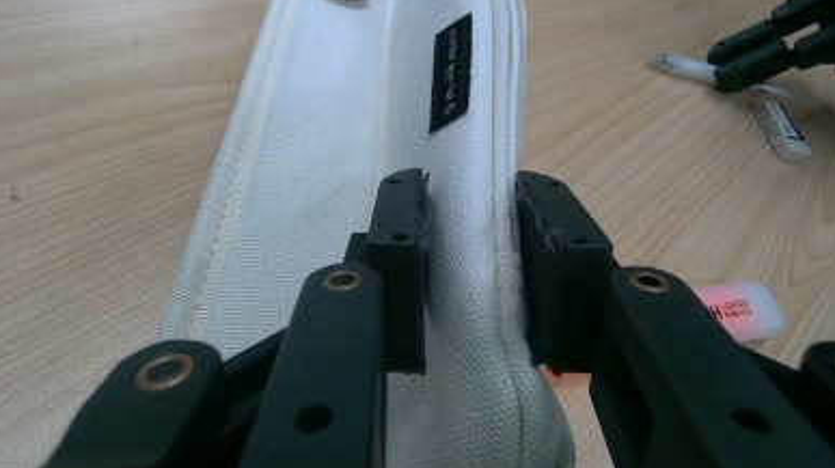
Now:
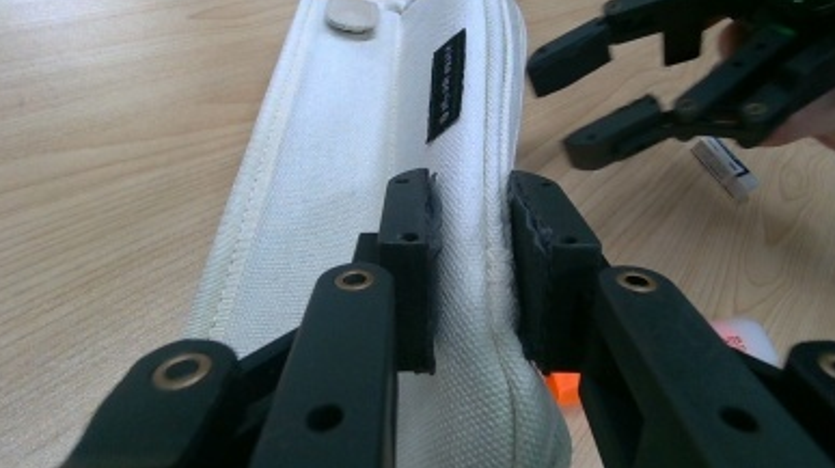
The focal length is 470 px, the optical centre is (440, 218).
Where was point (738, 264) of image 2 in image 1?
[796, 236]
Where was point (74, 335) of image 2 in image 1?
[189, 251]
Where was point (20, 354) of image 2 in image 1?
[146, 263]
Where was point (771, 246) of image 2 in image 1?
[829, 223]
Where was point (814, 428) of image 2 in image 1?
on the gripper
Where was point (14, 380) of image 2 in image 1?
[143, 285]
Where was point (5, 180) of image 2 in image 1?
[123, 109]
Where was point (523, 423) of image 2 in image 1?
moved
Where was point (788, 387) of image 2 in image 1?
on the gripper
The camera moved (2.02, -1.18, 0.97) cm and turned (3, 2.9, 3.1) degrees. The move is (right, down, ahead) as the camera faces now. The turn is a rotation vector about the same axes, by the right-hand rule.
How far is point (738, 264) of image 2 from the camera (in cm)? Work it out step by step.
Match in image 1: (796, 236)
Lens distortion: small
Without the rotation = (796, 236) rotated by (-3, -2.9, -3.1) degrees = (762, 242)
Disparity in x = 762 - 738 = 24 px
Pixels from centre = 762 - 440 = 322 px
Depth = (focal length · move right - pixels from centre · move ahead) / disparity = (470 · 2.02 - 322 · 0.97) / 24 = (949.4 - 312.34) / 24 = 637.06 / 24 = 26.5 cm
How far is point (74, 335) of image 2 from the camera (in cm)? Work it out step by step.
Match in image 1: (189, 251)
Lens distortion: small
Without the rotation = (189, 251) rotated by (-3, -2.9, -3.1) degrees = (159, 292)
Disparity in x = 159 - 74 = 85 px
Pixels from centre = 159 - 440 = -281 px
Depth = (focal length · move right - pixels from centre · move ahead) / disparity = (470 · 2.02 - (-281) · 0.97) / 85 = (949.4 - (-272.57)) / 85 = 1221.97 / 85 = 14.4 cm
